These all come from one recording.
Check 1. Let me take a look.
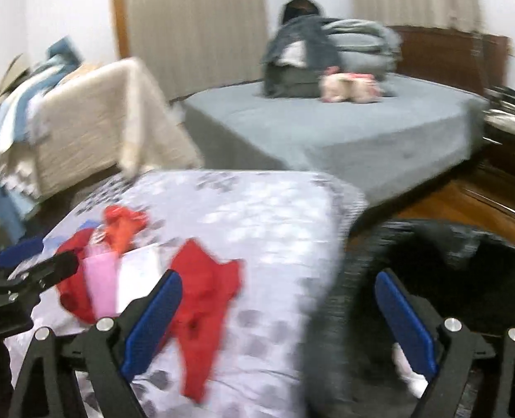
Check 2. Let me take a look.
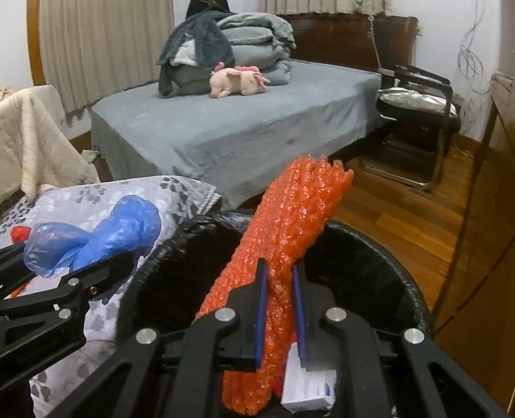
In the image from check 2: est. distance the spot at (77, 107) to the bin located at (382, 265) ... 276.7 cm
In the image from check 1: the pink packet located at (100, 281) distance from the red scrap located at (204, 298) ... 13.2 cm
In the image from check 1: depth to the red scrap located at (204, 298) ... 22.8 cm
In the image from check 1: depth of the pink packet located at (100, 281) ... 24.5 cm
